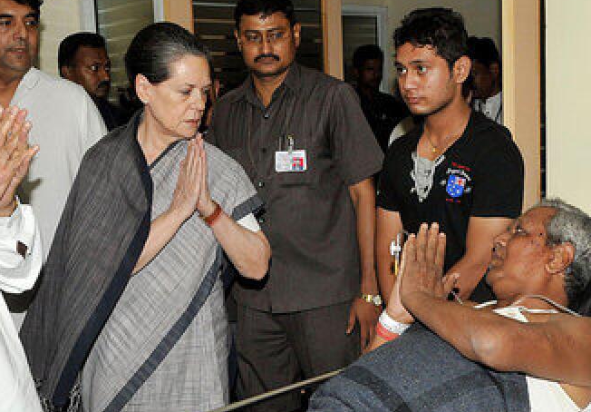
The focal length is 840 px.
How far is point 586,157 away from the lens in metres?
3.09

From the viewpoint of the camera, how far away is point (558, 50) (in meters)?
3.10

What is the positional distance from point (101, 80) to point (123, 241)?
2350 millimetres

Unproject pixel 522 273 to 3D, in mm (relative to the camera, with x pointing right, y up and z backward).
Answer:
(633, -192, -2432)

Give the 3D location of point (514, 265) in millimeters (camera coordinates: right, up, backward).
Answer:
(612, -170, -2439)

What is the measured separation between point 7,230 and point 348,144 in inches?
61.6

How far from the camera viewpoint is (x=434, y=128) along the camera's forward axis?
118 inches

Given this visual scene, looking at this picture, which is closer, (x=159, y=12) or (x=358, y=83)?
(x=159, y=12)

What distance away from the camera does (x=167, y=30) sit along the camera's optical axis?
8.46 feet

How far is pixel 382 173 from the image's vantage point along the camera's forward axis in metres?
3.13

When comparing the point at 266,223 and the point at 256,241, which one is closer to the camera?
the point at 256,241

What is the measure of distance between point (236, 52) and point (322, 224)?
99.6 inches

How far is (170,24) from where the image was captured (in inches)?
103

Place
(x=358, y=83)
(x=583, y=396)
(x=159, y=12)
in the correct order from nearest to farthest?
(x=583, y=396) → (x=159, y=12) → (x=358, y=83)

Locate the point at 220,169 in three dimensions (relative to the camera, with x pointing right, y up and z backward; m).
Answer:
(-0.23, 0.11, -2.63)

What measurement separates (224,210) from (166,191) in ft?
0.62

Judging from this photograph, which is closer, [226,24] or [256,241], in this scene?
[256,241]

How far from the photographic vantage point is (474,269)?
2757 mm

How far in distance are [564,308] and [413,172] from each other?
31.7 inches

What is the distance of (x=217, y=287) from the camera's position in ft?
8.60

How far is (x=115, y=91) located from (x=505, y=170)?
10.7 feet

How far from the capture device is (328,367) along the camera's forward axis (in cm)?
326

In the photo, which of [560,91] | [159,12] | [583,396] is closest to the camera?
[583,396]
